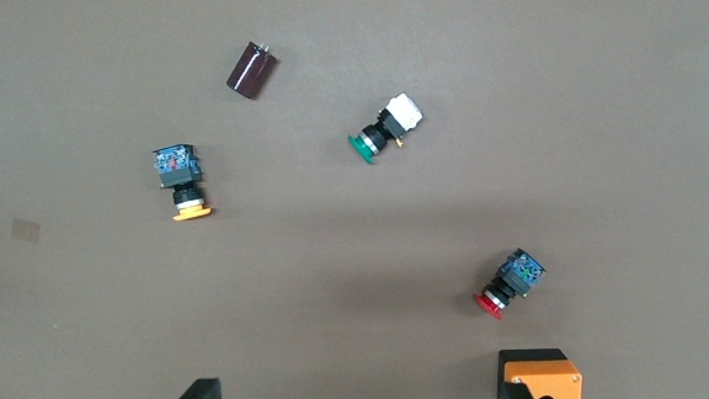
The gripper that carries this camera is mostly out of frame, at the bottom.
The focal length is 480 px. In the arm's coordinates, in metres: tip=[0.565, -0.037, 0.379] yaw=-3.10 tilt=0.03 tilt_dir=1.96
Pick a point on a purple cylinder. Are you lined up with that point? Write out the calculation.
Purple cylinder: at (248, 78)
Spot straight below the gripper: (380, 221)
Offset right in the picture ≈ -0.133 m
Offset up in the picture ≈ 0.156 m
Picture right, in the arm's axes = (cos(yaw), sin(yaw)) = (cos(-3.10), sin(-3.10)) = (-0.999, -0.042)
Picture up, in the arm's axes = (-sin(yaw), cos(yaw)) = (0.042, -0.999)
Move = offset right × picture right + offset up × picture up = -0.133 × (-0.999, -0.042) + 0.156 × (0.042, -0.999) = (0.139, -0.150) m
Goal = tip + move = (0.565, -0.037) + (0.139, -0.150) = (0.704, -0.187) m
Distance to move = √(0.139² + (-0.150)²) = 0.205 m
Lined up (within 0.02 m)? 0.205 ≥ 0.02, so no
